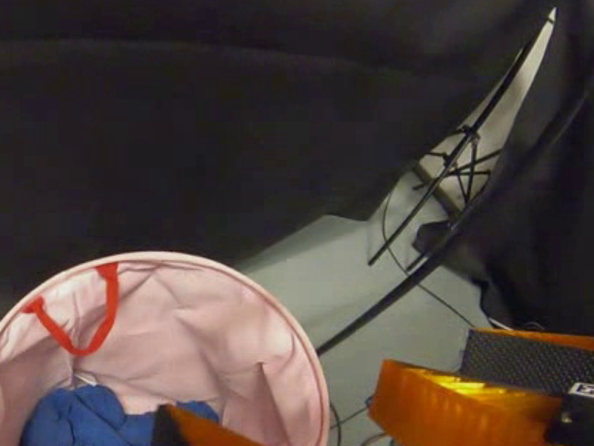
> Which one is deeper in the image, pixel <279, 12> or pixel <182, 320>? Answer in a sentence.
Pixel <182, 320> is the farther one.
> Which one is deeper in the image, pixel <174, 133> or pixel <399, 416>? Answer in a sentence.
Pixel <174, 133> is the farther one.
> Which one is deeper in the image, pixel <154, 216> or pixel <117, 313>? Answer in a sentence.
Pixel <154, 216> is the farther one.
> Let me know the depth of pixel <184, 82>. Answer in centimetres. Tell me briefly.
48.4 cm, roughly.
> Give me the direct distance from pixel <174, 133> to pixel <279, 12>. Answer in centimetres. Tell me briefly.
~21.2 cm
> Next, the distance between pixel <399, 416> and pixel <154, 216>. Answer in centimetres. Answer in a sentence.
My estimate is 48.3 cm.
